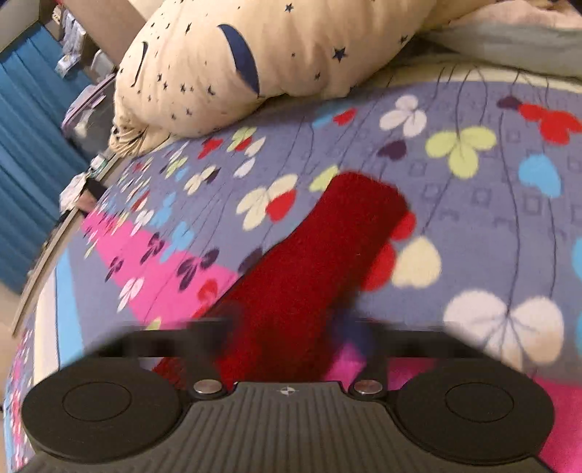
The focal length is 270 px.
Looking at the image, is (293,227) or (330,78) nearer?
(293,227)

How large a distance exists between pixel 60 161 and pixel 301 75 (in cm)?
228.2

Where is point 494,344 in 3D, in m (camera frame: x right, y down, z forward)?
(0.100, 0.049, 0.098)

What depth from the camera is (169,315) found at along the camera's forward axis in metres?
0.247

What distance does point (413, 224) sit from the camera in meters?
0.167

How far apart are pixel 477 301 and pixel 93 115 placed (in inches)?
78.37

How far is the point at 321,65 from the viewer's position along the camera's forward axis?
0.895ft

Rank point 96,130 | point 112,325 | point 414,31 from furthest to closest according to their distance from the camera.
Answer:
point 96,130
point 112,325
point 414,31

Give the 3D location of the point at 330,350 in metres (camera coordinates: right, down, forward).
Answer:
(0.020, 0.052, 0.125)

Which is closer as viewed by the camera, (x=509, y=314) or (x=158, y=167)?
(x=509, y=314)

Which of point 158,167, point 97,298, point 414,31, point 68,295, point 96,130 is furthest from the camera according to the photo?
point 96,130

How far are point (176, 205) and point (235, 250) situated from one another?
0.709 ft

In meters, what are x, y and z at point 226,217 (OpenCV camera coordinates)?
(-0.071, -0.029, 0.303)

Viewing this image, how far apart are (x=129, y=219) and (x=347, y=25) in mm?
548

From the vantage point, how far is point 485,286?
0.117 metres

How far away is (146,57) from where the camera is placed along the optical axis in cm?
51.0

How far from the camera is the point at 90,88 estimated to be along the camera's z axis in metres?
1.317

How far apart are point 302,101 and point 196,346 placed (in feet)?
1.388

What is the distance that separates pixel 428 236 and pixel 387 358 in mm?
110

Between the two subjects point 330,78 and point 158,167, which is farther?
point 158,167

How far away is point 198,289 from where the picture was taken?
0.816 ft

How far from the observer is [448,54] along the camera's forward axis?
26.5 centimetres

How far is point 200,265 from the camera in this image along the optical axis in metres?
0.272
